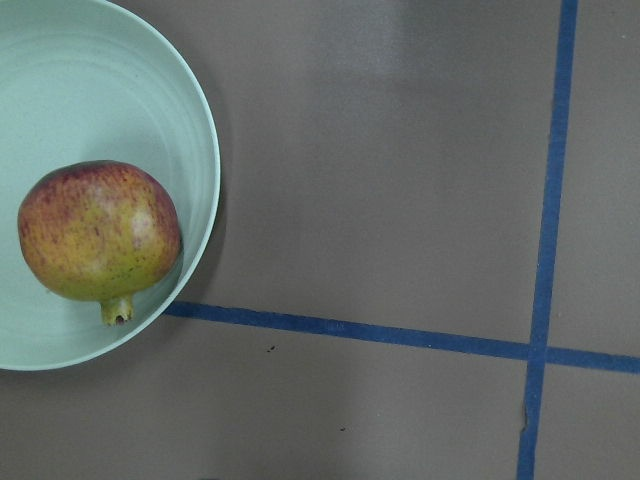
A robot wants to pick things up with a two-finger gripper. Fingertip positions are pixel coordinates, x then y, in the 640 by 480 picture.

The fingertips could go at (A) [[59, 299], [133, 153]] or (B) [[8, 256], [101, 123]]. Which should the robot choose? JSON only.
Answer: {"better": "A", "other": "slips"}

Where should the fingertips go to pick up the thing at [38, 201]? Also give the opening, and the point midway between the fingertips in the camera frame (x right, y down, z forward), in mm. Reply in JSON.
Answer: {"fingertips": [[58, 298], [154, 164]], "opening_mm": 90, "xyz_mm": [-117, -4, 253]}

